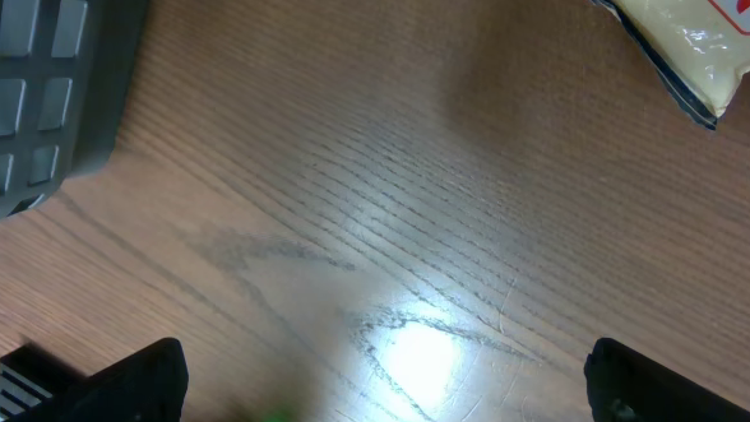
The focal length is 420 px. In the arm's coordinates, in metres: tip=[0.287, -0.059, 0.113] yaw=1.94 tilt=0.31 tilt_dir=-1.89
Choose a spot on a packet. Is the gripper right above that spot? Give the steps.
Packet: pixel (708, 31)
Going straight down, the gripper lands at: (438, 221)
Gap right in the image ≈ 0.087 m
Gap up in the image ≈ 0.082 m
Image right, in the arm's axes = (cos(yaw), sin(yaw)) = (cos(1.94), sin(1.94)) = (-0.361, 0.933)
Image up, in the arm's axes = (-sin(yaw), cos(yaw)) = (-0.933, -0.361)
Move = gap right × image right + gap up × image up = 0.087 × (-0.361, 0.933) + 0.082 × (-0.933, -0.361) = (-0.108, 0.052) m
New position = tip + move = (0.287, -0.059) + (-0.108, 0.052) = (0.179, -0.007) m
Distance to move = √((-0.108)² + 0.052²) = 0.120 m
Lined up (within 0.02 m)? 0.120 ≥ 0.02, so no
